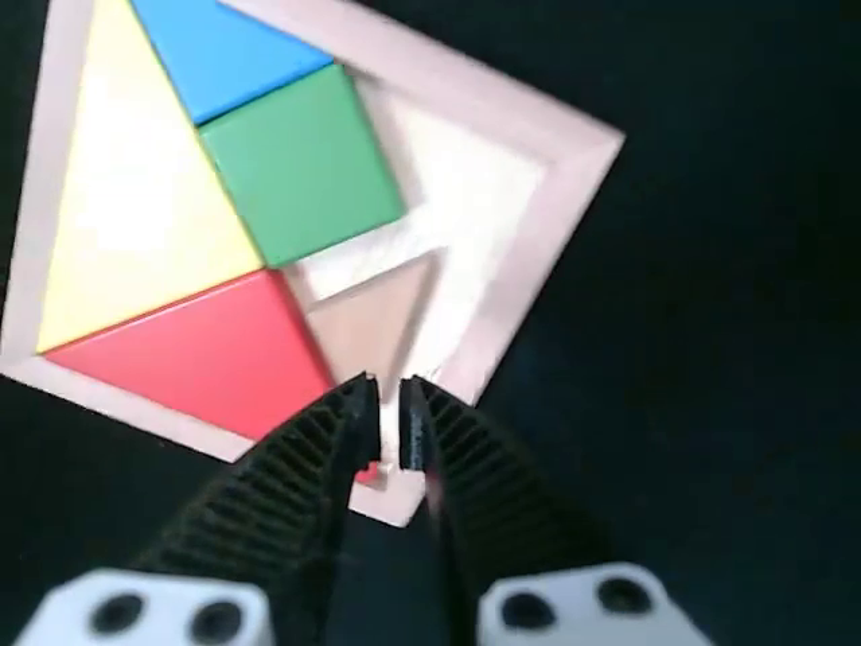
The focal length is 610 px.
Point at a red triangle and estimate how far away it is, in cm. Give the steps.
Pixel: (203, 355)
Edges: (166, 308), (211, 424)
Span in the image = √((211 − 166)² + (424 − 308)²) = 124 px
Real span ≈ 3.5 cm
Depth = focal length × real span ÷ span in the image = 610 × 3.5 ÷ 124 = 17.2 cm
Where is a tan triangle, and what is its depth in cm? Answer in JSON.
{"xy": [370, 316], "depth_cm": 15.9}
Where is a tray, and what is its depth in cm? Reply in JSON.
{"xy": [565, 162], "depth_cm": 13.8}
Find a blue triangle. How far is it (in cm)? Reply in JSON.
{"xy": [222, 55], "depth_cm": 13.0}
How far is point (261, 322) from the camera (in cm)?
15.5
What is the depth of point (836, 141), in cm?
13.9
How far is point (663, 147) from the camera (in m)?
0.14
